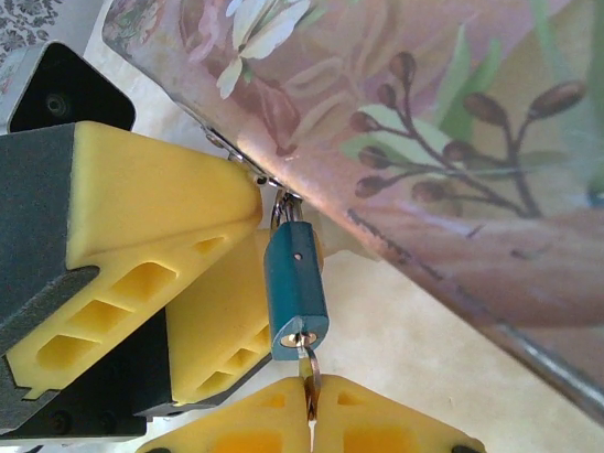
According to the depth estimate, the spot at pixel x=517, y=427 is 10.7 cm from the camera.
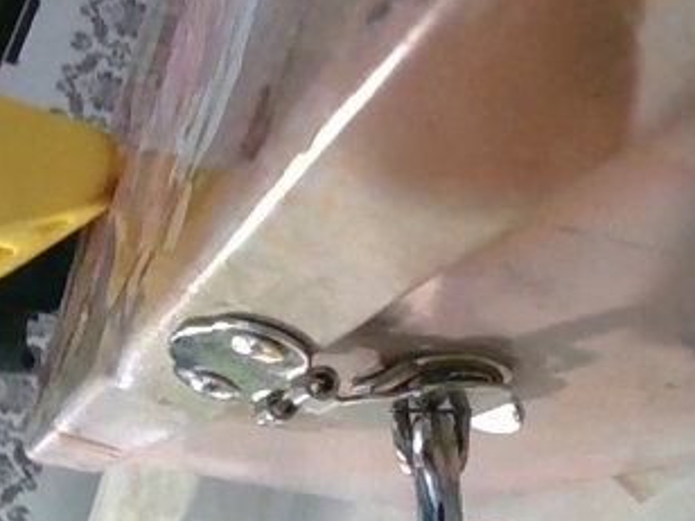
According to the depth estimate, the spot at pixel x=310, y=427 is 12.5 cm from the camera.
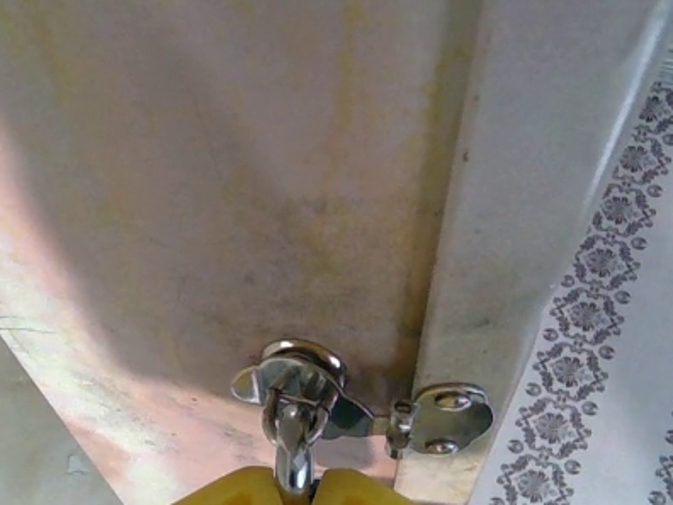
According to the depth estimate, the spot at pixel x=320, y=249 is 7.3 cm from the camera.
